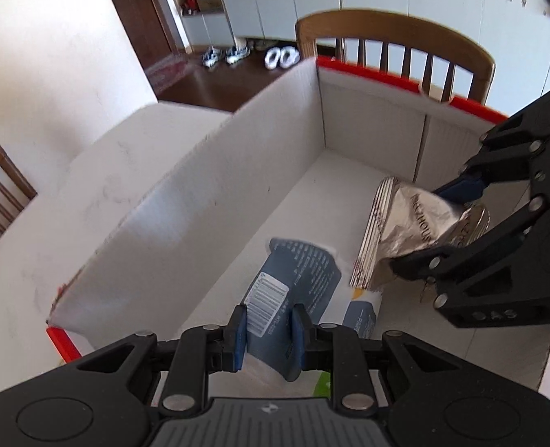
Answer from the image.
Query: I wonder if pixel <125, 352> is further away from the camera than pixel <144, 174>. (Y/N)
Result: N
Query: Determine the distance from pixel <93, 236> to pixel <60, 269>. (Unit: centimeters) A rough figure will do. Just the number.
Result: 6
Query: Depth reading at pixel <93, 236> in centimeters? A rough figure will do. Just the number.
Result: 32
